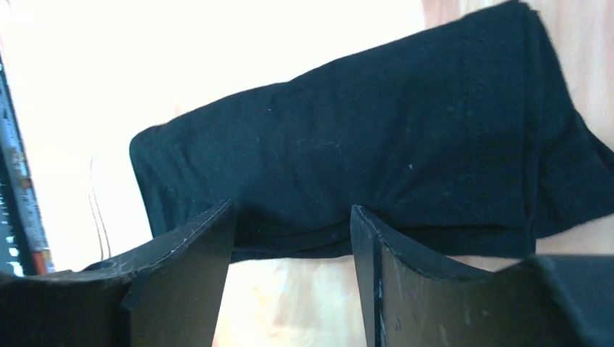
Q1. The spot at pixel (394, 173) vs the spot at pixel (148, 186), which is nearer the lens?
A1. The spot at pixel (394, 173)

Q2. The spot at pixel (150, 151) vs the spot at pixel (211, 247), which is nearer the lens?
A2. The spot at pixel (211, 247)

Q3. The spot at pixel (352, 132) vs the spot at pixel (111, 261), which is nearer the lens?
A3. The spot at pixel (111, 261)

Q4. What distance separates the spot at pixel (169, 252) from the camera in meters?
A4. 0.087 m

